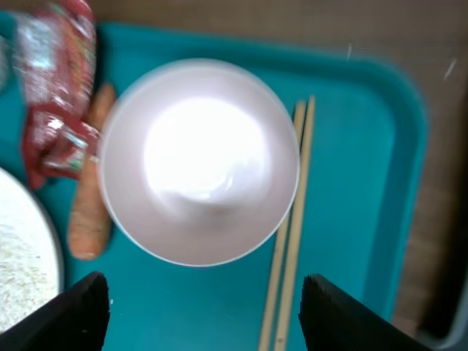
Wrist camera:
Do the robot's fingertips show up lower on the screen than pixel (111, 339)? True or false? false
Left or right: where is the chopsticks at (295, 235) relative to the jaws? right
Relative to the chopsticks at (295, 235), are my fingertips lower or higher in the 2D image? lower
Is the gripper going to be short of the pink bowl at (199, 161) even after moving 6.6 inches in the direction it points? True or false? false
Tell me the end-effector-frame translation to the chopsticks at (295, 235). right by 2.5 inches, then down by 2.4 inches, then forward by 4.5 inches
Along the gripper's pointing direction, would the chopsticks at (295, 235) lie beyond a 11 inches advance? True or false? false
